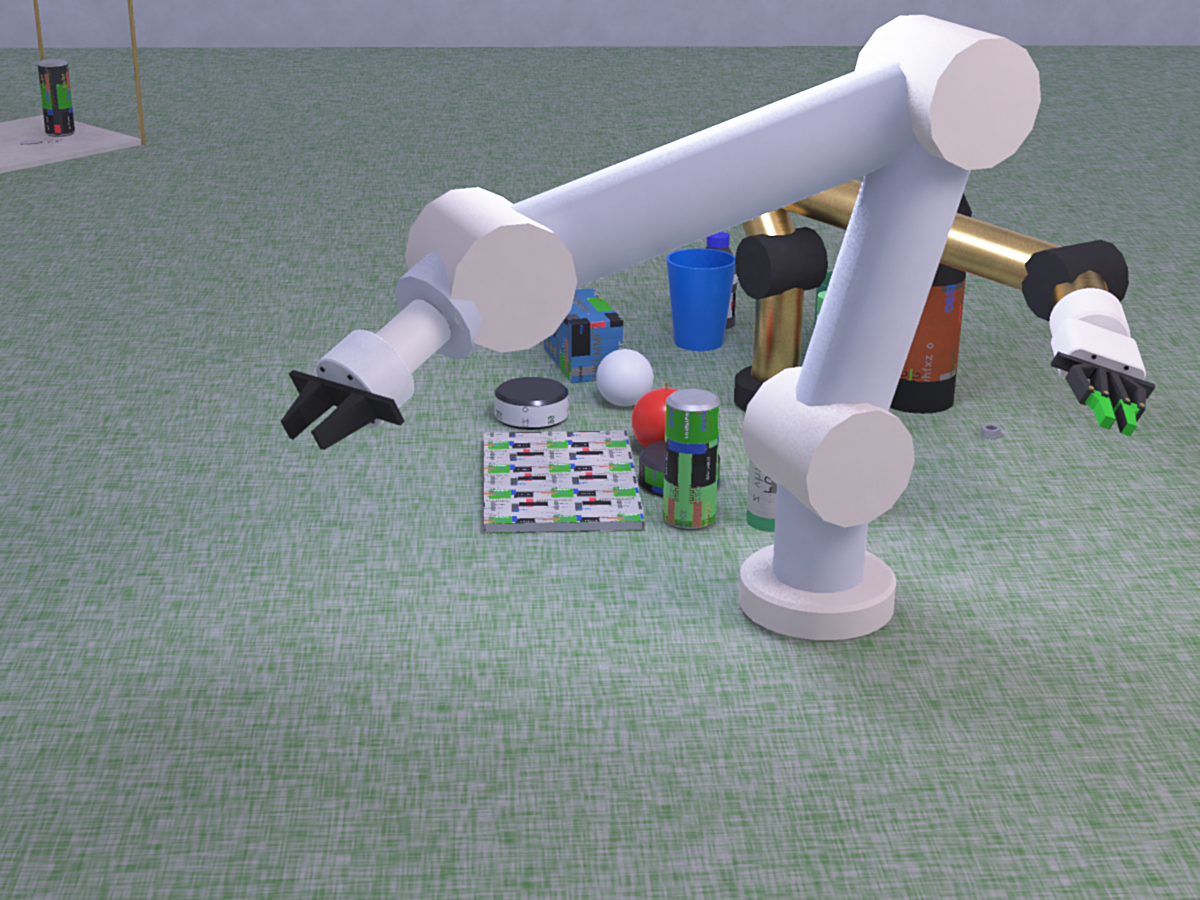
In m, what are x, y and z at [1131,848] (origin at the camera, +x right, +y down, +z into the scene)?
(0.386, 0.289, 1.279)

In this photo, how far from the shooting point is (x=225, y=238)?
2.68m

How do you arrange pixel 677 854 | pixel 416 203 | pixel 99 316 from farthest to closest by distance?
pixel 416 203
pixel 99 316
pixel 677 854

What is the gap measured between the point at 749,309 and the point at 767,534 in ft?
2.30

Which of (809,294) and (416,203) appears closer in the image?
(809,294)

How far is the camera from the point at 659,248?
1440 millimetres

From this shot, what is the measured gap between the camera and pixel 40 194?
2905 mm

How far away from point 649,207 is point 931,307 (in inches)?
26.58

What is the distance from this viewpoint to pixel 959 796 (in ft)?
4.39

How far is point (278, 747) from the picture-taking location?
139.0cm

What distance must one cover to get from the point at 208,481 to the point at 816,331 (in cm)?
70.0

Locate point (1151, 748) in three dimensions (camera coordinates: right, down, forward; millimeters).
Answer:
(438, 237, 1401)

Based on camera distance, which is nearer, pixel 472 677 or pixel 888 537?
pixel 472 677

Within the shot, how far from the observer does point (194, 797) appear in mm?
1326

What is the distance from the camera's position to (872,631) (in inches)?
61.53

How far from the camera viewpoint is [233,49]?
409.6 centimetres

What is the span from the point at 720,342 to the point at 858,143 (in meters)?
0.83
